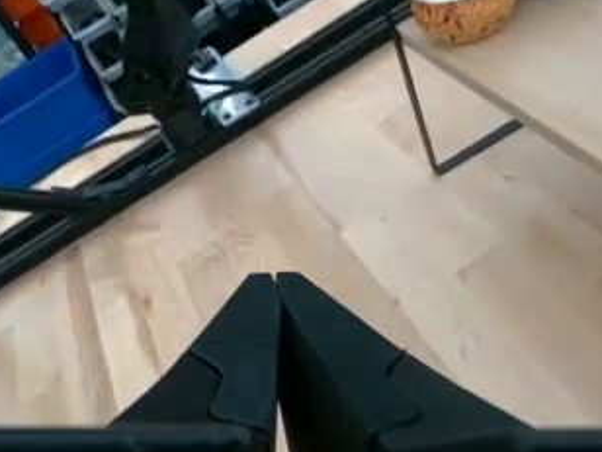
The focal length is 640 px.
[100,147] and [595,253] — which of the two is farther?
[100,147]

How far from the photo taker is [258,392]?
66 millimetres

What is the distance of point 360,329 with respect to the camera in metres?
0.084

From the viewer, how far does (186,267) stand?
600 millimetres

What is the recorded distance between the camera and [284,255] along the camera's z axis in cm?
56.4

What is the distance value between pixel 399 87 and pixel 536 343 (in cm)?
32.0

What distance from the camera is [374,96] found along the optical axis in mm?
668

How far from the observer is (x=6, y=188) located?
633 millimetres

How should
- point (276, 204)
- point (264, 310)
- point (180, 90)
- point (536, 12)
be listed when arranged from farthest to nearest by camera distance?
point (180, 90), point (276, 204), point (536, 12), point (264, 310)

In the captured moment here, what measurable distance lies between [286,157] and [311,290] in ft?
1.852

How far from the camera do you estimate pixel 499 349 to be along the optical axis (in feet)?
1.441

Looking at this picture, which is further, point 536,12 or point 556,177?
point 556,177

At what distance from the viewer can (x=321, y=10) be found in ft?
2.670

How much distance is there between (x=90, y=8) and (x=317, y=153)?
178.7 cm

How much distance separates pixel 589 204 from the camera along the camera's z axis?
19.26 inches

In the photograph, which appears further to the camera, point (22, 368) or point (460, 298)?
point (22, 368)

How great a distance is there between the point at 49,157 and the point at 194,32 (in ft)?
5.586

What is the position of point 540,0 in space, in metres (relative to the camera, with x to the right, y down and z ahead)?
(0.151, -0.144, 0.420)

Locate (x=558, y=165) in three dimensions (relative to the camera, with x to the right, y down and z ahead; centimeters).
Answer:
(19.8, -4.8, 52.4)

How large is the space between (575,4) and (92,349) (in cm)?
46.8

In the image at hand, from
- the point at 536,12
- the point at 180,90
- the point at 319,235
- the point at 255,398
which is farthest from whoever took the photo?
the point at 180,90

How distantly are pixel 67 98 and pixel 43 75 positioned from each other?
1.006 ft

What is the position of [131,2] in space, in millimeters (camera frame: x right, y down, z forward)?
(-160, -210, 571)
